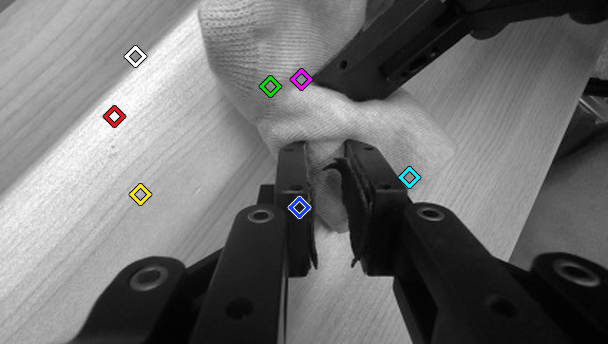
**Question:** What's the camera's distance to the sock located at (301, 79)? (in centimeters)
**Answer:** ~10.2 cm.

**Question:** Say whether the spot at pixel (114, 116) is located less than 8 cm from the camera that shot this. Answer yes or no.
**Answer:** No.

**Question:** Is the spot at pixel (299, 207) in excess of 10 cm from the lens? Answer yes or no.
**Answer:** No.

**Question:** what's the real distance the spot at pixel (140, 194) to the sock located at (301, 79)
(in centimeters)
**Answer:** ~6.8 cm.

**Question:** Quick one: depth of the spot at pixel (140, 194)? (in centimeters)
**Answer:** ~10.7 cm.

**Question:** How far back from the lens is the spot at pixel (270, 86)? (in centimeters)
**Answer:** ~9.8 cm.

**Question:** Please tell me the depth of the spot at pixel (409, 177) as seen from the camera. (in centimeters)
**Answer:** ~10.1 cm.

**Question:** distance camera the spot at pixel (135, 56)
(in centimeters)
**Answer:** ~11.5 cm.

